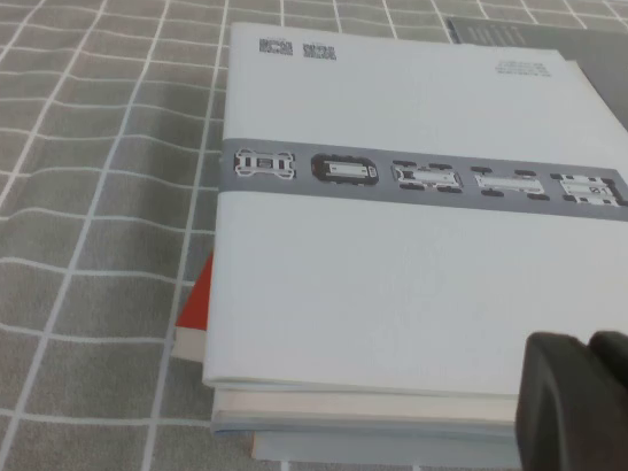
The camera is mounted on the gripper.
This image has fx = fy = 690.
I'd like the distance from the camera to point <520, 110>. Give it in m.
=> 0.383 m
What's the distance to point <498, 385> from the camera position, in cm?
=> 22.6 cm
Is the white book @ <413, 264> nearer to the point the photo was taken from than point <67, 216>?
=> yes
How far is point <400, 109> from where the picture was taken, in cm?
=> 36.6 cm
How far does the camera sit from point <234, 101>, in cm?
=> 35.2 cm
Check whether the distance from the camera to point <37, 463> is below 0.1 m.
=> no
